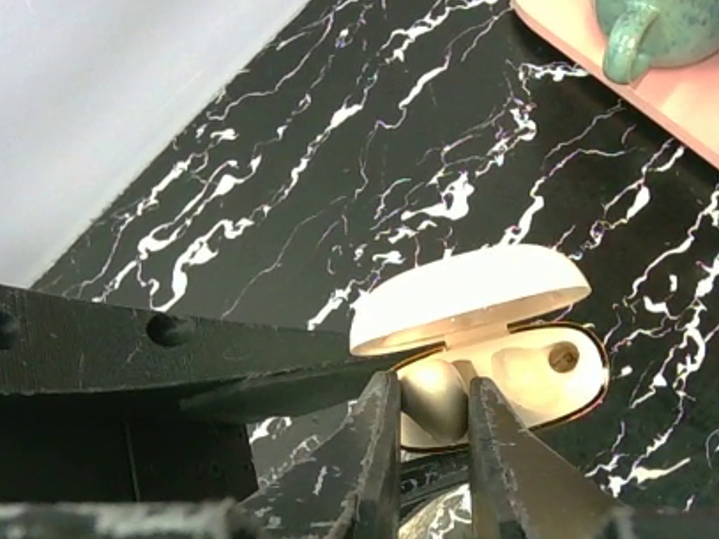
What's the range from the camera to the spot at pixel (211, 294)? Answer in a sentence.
Seen from the camera, the spot at pixel (211, 294) lies at a depth of 21.1 inches.

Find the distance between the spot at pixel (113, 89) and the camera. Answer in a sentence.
Relative to the camera, the spot at pixel (113, 89) sits at a depth of 23.5 inches.

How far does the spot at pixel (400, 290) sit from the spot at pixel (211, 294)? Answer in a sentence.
The distance separating the spot at pixel (211, 294) and the spot at pixel (400, 290) is roughly 15.9 inches.

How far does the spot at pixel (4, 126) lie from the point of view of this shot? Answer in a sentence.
Judging by eye, the spot at pixel (4, 126) is 21.8 inches from the camera.

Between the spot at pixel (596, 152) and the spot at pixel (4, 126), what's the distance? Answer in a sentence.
The distance separating the spot at pixel (596, 152) and the spot at pixel (4, 126) is roughly 17.3 inches.

